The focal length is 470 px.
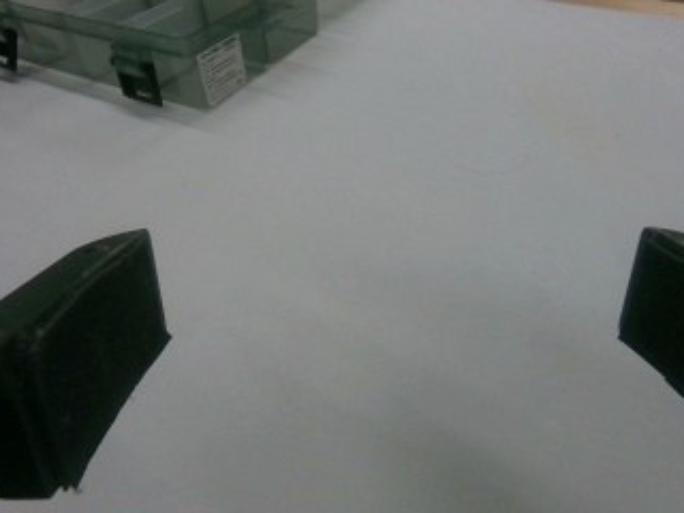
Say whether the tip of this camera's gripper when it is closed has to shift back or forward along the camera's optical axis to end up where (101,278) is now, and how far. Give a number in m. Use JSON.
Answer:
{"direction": "back", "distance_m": 0.041}

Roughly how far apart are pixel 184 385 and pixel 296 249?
68mm

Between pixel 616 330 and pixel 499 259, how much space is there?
4.8cm

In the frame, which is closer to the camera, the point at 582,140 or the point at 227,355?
the point at 227,355

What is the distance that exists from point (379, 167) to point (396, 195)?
22mm

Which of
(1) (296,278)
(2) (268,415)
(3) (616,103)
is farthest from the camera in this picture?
(3) (616,103)

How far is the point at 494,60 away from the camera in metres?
0.30

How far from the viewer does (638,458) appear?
0.417 feet

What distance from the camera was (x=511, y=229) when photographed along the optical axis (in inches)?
7.56

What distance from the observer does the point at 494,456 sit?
13.1 cm

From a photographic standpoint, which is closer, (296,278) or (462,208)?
(296,278)

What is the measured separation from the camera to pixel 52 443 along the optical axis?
6.0 cm

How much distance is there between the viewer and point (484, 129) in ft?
0.80

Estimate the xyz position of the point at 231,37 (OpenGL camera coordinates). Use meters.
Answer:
(-0.061, 0.122, -0.261)

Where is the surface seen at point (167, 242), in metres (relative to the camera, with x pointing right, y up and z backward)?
(-0.073, 0.006, -0.199)

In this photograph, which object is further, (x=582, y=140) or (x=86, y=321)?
(x=582, y=140)

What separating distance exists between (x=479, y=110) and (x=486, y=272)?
121mm

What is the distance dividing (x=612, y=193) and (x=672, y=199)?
0.97 inches

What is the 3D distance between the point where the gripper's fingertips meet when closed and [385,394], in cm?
5.0

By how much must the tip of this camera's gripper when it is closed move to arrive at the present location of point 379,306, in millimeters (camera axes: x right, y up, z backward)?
(1, -12, -58)

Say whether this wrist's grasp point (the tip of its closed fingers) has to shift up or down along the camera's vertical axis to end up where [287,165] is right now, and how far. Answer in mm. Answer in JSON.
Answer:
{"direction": "up", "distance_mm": 51}

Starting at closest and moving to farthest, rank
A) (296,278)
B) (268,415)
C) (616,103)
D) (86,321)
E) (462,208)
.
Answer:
1. (86,321)
2. (268,415)
3. (296,278)
4. (462,208)
5. (616,103)

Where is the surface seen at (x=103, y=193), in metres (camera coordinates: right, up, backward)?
(-0.112, 0.030, -0.223)

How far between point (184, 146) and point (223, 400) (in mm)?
149

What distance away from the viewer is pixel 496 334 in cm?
15.8

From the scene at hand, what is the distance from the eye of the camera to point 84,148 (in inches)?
9.83

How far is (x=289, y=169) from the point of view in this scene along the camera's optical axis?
0.23m
